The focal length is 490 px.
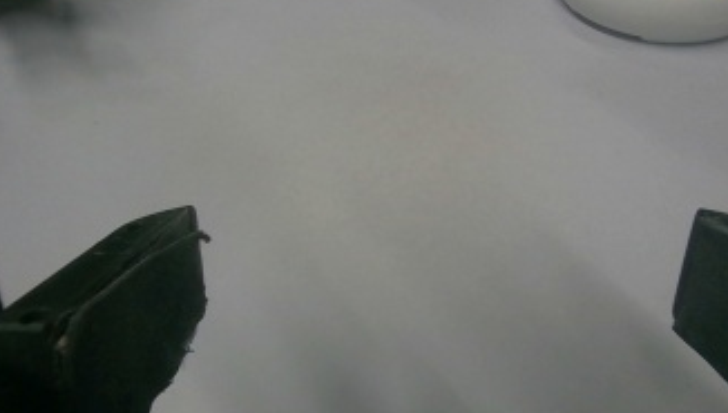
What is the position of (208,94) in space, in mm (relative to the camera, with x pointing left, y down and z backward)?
(81, -59, -258)

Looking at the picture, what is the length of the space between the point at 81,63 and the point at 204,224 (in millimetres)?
159

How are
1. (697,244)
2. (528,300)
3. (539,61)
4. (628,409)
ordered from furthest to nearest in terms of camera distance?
(539,61)
(528,300)
(628,409)
(697,244)

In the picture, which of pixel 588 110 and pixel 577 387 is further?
pixel 588 110

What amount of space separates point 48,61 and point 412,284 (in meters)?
0.264

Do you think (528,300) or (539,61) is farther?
(539,61)

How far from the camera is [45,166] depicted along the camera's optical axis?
0.781 feet

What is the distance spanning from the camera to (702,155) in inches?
7.71

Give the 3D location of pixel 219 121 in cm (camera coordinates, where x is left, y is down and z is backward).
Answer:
(7.1, -4.2, -24.4)

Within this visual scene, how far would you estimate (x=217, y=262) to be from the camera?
0.631ft

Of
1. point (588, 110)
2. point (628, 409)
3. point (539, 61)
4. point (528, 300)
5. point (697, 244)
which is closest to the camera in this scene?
point (697, 244)

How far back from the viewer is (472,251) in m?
0.181

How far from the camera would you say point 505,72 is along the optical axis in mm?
242

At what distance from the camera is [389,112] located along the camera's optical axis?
0.234m

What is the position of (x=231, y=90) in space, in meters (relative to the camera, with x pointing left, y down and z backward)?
(0.070, -0.061, -0.259)

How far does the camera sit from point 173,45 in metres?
0.292

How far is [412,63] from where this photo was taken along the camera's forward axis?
10.08 inches

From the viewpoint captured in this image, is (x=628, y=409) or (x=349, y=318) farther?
(x=349, y=318)

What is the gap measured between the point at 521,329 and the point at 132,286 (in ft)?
0.422

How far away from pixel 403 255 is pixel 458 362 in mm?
45

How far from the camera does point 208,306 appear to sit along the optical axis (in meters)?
0.180

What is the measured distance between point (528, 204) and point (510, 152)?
0.029 m
